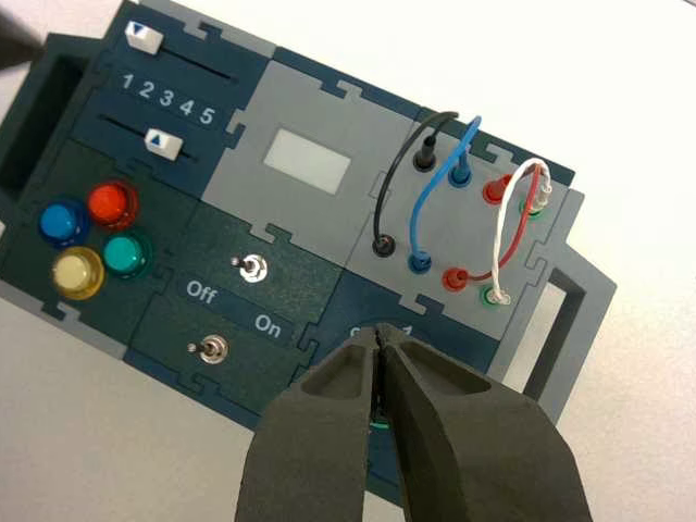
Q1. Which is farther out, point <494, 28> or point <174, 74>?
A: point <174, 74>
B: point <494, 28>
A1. B: point <494, 28>

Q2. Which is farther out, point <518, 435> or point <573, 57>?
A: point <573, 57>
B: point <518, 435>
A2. A: point <573, 57>

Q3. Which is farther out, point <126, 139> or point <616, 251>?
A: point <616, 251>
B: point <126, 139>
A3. A: point <616, 251>

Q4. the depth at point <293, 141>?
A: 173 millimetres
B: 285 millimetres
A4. B: 285 millimetres

